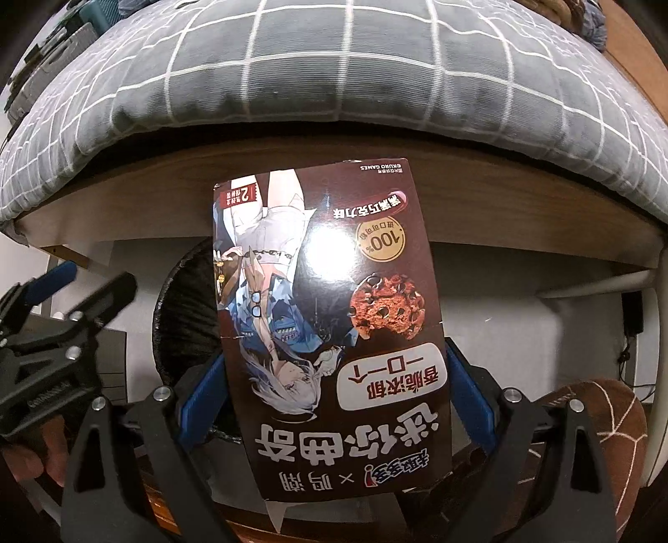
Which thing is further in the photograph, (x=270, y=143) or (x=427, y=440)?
(x=270, y=143)

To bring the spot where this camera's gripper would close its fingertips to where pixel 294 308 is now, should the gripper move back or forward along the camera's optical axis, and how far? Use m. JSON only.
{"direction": "back", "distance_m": 0.036}

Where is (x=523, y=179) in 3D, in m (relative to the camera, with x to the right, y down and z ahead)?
(0.150, -0.076, 0.162)

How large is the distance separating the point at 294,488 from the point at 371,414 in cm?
4.8

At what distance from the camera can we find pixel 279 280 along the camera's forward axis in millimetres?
95

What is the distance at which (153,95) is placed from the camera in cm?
8.4

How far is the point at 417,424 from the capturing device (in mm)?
86

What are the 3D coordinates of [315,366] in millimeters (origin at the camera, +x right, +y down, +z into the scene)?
(-9, 34, 90)

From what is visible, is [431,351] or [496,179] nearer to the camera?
[431,351]

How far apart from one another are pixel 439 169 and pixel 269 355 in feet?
0.55

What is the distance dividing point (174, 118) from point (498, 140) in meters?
0.19

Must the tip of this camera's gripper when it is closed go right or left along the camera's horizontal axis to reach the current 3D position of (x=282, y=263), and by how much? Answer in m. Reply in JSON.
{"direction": "left", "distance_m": 0.023}

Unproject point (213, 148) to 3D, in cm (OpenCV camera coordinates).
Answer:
(-9.6, -9.3, 16.2)

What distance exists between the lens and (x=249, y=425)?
84 millimetres

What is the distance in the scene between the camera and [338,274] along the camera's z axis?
0.313 ft

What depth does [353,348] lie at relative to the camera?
9.1cm

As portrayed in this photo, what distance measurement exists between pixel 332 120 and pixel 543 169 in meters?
0.18

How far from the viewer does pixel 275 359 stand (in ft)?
0.29

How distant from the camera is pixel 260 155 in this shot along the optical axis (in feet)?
0.55

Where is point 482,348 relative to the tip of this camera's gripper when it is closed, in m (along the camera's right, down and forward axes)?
(0.325, 0.140, 0.379)

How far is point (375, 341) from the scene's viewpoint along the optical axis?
0.301 ft

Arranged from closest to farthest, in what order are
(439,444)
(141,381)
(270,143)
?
1. (439,444)
2. (270,143)
3. (141,381)

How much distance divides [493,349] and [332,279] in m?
0.57

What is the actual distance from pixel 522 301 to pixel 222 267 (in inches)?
26.73

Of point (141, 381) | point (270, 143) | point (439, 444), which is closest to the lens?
point (439, 444)

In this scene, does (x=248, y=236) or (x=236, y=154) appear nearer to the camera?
(x=248, y=236)

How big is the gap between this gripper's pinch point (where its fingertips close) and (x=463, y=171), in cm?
15.1
